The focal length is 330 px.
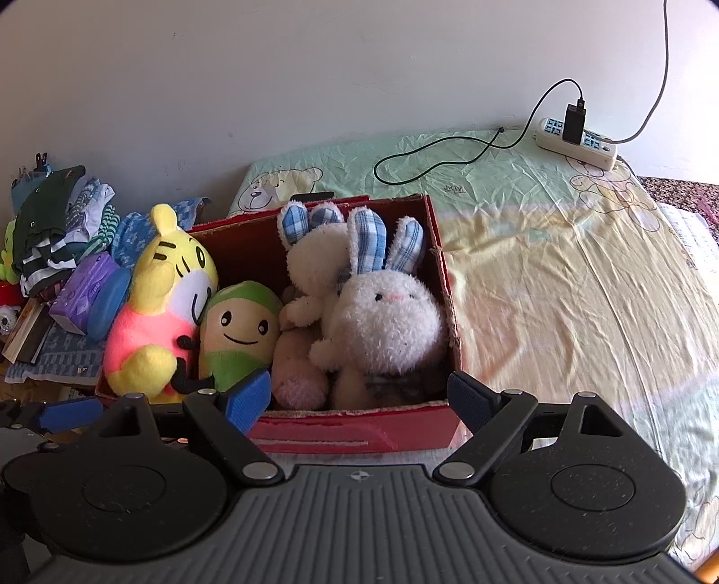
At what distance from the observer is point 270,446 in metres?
0.259

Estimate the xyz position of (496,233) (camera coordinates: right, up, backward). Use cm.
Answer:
(17.8, 7.7, -41.6)

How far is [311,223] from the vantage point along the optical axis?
0.961 ft

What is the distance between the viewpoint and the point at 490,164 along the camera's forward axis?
51.7cm

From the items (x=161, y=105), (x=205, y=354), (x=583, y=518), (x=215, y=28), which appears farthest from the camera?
(x=161, y=105)

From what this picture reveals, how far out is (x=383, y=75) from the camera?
51.7 cm

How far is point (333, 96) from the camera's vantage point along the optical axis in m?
0.549

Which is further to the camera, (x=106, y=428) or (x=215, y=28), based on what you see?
(x=215, y=28)

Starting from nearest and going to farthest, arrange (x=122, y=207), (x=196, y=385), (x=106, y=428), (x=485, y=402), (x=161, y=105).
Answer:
(x=106, y=428) → (x=485, y=402) → (x=196, y=385) → (x=161, y=105) → (x=122, y=207)

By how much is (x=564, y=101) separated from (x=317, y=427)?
0.735 m

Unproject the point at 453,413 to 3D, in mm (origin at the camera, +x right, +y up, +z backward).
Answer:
(54, -72, -184)

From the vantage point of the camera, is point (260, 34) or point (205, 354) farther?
point (260, 34)

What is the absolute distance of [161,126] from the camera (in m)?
0.556

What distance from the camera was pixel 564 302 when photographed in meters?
0.338

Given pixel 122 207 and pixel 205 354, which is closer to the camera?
pixel 205 354

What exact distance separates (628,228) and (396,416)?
1.533ft

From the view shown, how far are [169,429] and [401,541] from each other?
0.071 meters

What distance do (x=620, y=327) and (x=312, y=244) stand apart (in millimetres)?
350

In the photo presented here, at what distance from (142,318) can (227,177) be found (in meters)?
0.549

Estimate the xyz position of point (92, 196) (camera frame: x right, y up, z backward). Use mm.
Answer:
(-573, 202, -525)

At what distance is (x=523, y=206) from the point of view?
1.448ft

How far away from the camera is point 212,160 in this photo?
63.9 cm

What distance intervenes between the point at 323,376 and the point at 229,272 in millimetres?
179
